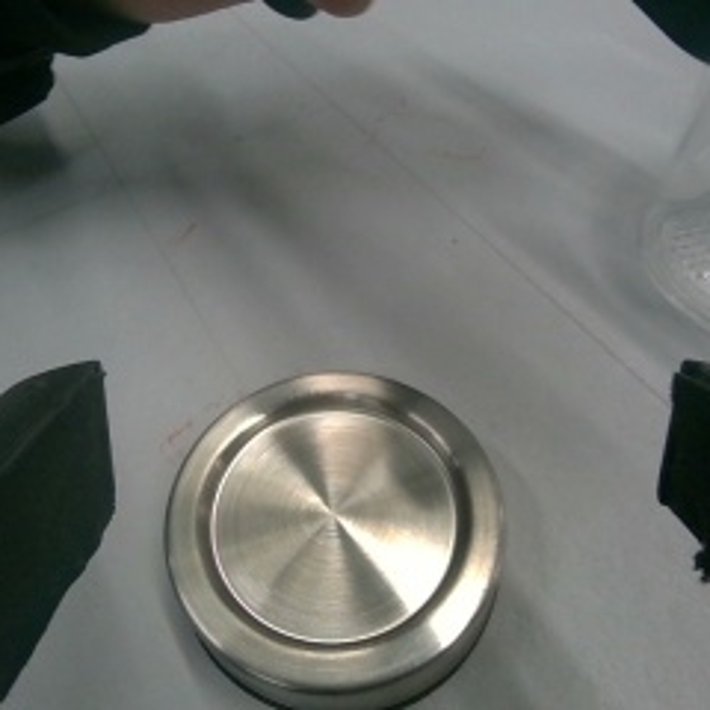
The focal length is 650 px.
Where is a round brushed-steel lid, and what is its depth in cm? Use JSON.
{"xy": [335, 510], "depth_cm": 13.6}
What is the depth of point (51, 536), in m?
0.078
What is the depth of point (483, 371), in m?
0.177
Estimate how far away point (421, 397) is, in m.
0.150
